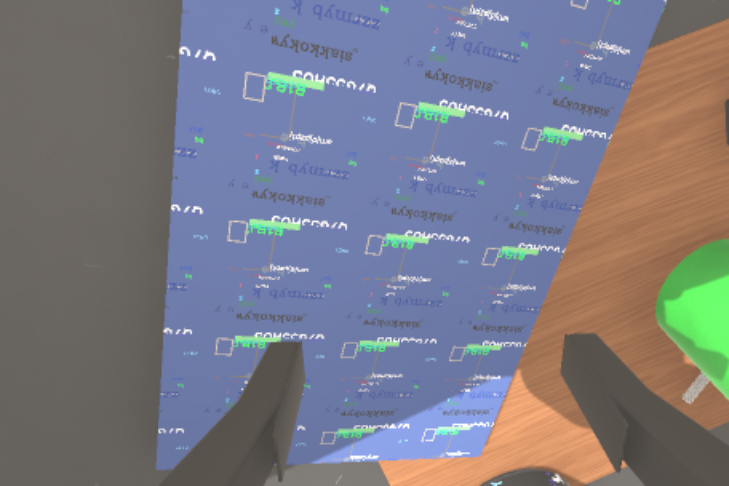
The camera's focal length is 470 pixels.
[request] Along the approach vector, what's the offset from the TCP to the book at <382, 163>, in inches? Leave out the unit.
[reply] 3.1
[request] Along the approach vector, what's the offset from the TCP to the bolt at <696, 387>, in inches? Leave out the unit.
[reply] 5.5
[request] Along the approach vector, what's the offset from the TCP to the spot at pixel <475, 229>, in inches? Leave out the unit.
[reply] 3.5
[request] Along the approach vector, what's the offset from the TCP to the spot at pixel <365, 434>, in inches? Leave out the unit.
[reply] 3.5
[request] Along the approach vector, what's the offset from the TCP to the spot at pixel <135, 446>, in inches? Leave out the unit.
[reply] 3.1
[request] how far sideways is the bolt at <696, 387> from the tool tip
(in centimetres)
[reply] 17.6 right
